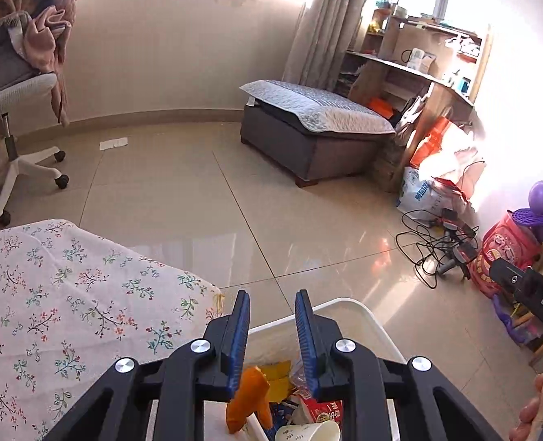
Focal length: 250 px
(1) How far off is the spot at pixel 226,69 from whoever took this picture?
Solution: It's 144.2 cm away.
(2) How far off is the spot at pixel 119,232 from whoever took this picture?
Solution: It's 70.1 cm away.
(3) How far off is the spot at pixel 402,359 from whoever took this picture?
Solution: It's 26.6 cm away.
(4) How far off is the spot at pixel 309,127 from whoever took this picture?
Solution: It's 88.8 cm away.
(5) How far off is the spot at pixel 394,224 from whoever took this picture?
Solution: It's 105.3 cm away.
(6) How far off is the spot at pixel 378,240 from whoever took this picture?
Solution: It's 93.2 cm away.
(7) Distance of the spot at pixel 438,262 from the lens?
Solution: It's roughly 89.7 cm from the lens.
